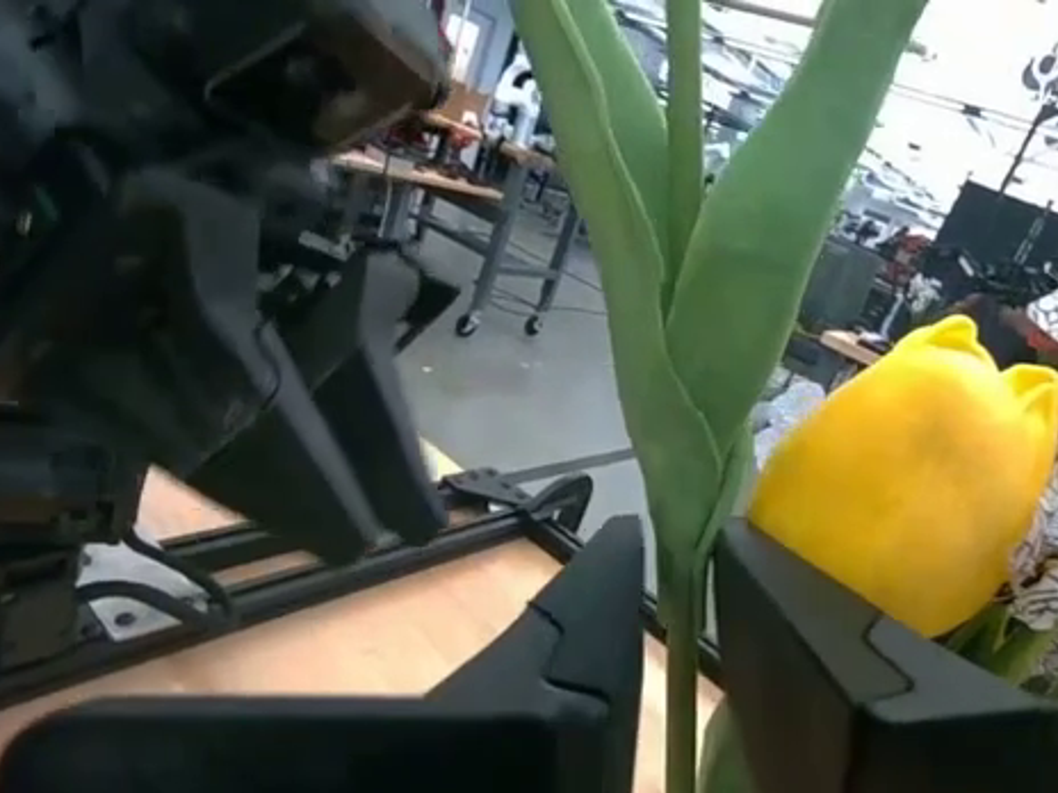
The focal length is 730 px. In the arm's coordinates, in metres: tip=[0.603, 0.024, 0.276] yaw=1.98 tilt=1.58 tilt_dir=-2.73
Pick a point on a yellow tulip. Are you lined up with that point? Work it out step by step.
Yellow tulip: at (910, 466)
Going straight down, the gripper lands at: (675, 538)
Offset right in the picture: about 0.028 m
Offset up in the picture: about -0.001 m
Picture right, in the arm's axes = (cos(yaw), sin(yaw)) = (cos(1.98), sin(1.98)) = (-0.398, 0.917)
Picture up, in the arm's axes = (-sin(yaw), cos(yaw)) = (-0.917, -0.398)
Move = offset right * picture right + offset up * picture up = 0.028 * (-0.398, 0.917) + (-0.001) * (-0.917, -0.398) = (-0.010, 0.026) m
New position = tip + move = (0.603, 0.024) + (-0.010, 0.026) = (0.593, 0.050) m
Length of the move = sqrt((-0.010)^2 + 0.026^2) = 0.028 m
Lined up (within 0.02 m)? 0.028 >= 0.02, so no
